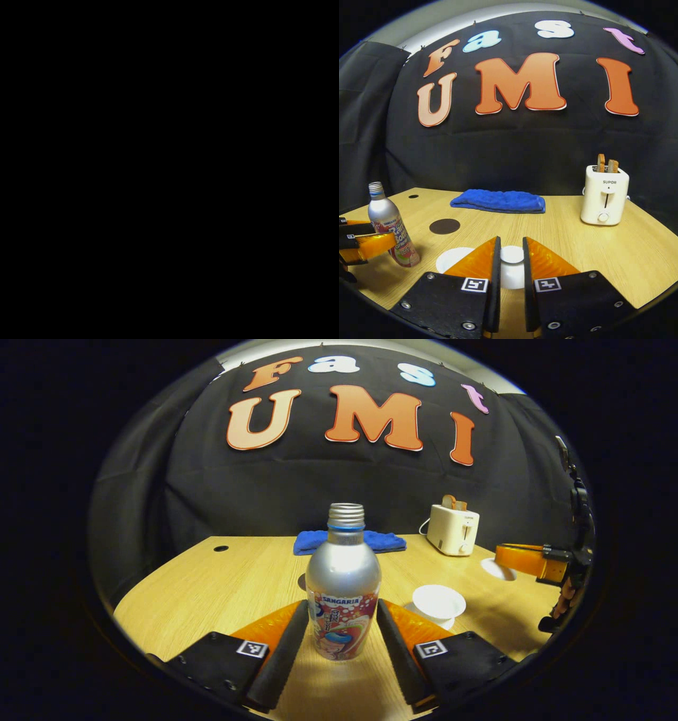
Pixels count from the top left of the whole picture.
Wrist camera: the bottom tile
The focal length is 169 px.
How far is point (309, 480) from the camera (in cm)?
53.1
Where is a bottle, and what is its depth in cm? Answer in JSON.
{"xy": [343, 580], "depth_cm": 10.8}
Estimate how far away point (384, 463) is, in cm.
53.9
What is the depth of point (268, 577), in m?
0.323
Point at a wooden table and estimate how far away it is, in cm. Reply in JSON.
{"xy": [233, 577], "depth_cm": 30.1}
